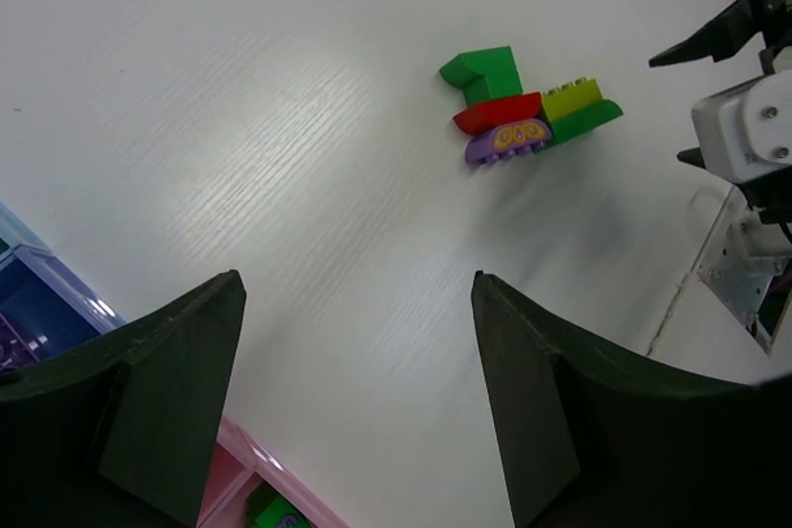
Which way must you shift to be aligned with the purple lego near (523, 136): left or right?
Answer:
Right
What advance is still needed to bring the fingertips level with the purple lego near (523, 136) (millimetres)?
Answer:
215 mm
